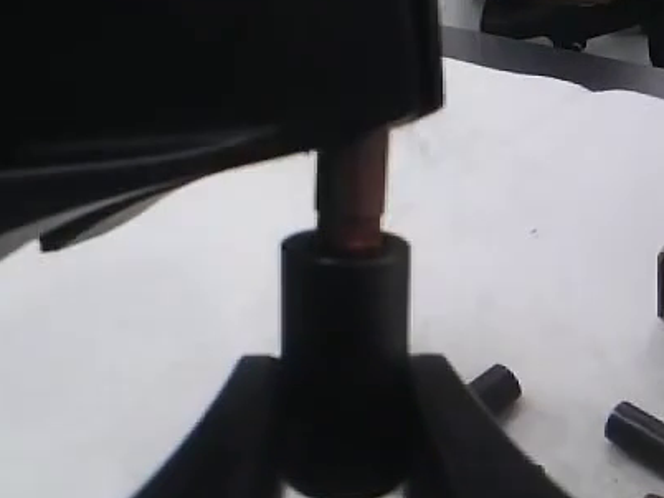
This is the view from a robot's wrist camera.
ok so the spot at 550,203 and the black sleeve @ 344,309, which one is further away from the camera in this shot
the spot at 550,203
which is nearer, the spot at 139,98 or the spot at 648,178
the spot at 139,98
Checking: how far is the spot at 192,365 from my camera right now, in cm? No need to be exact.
43 cm
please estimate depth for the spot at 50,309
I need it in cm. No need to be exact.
49 cm
